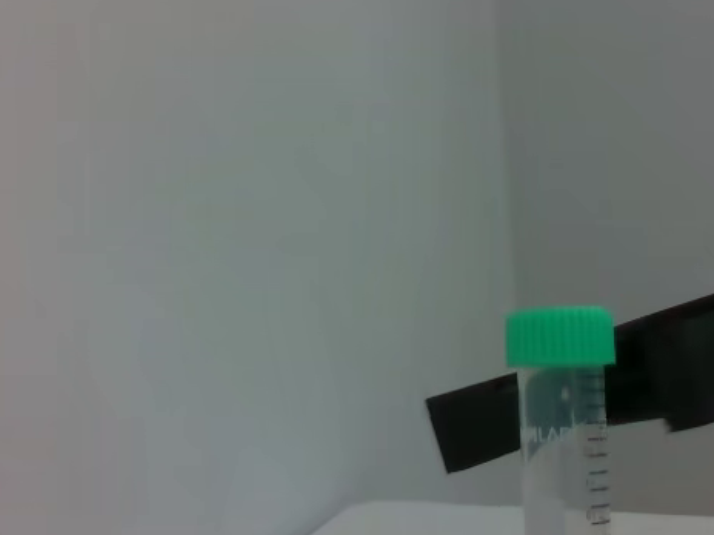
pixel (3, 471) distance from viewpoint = 45 cm
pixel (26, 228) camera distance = 48 cm
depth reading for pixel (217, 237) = 62 cm
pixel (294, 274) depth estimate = 70 cm
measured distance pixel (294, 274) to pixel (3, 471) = 29 cm
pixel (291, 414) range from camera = 69 cm
